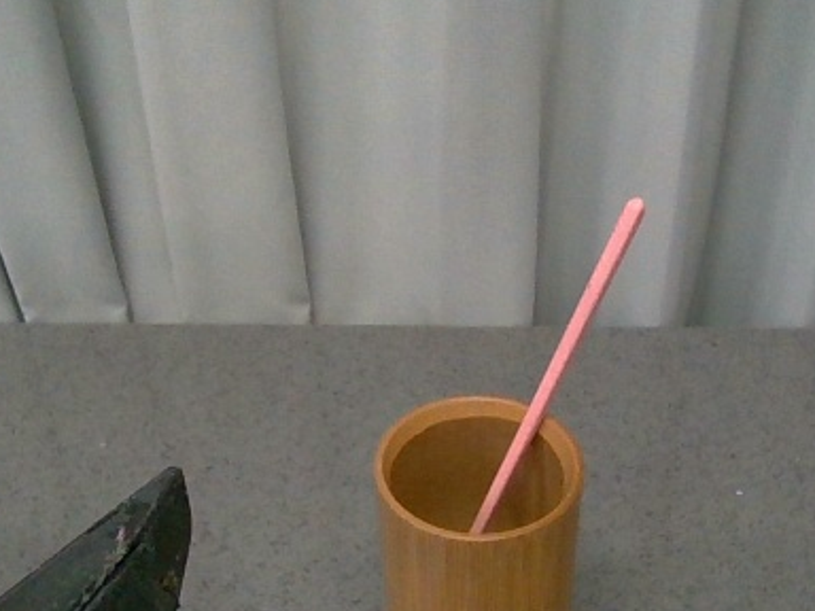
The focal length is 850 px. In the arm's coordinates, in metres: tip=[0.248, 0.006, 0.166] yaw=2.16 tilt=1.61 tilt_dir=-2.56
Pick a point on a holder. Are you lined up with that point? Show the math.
Holder: pixel (482, 601)
Where the gripper would land if lowered straight down: below the picture
Offset right in the picture ≈ -0.001 m
Offset up in the picture ≈ 0.142 m
Picture right, in the arm's axes = (cos(yaw), sin(yaw)) = (cos(2.16), sin(2.16)) = (-0.556, 0.831)
Picture up, in the arm's axes = (-sin(yaw), cos(yaw)) = (-0.831, -0.556)
Move = offset right × picture right + offset up × picture up = -0.001 × (-0.556, 0.831) + 0.142 × (-0.831, -0.556) = (-0.117, -0.080) m
New position = tip + move = (0.248, 0.006) + (-0.117, -0.080) = (0.131, -0.074) m
Length of the move = √((-0.117)² + (-0.080)²) = 0.142 m
Lined up (within 0.02 m)? 0.142 ≥ 0.02, so no
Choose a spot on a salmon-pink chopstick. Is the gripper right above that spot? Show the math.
Salmon-pink chopstick: pixel (561, 359)
Where the gripper would land if lowered straight down: below the picture
Offset right in the picture ≈ 0.033 m
Offset up in the picture ≈ 0.208 m
Picture right, in the arm's axes = (cos(yaw), sin(yaw)) = (cos(2.16), sin(2.16)) = (-0.556, 0.831)
Picture up, in the arm's axes = (-sin(yaw), cos(yaw)) = (-0.831, -0.556)
Move = offset right × picture right + offset up × picture up = 0.033 × (-0.556, 0.831) + 0.208 × (-0.831, -0.556) = (-0.191, -0.088) m
New position = tip + move = (0.248, 0.006) + (-0.191, -0.088) = (0.057, -0.082) m
Length of the move = √((-0.191)² + (-0.088)²) = 0.210 m
Lined up (within 0.02 m)? 0.210 ≥ 0.02, so no
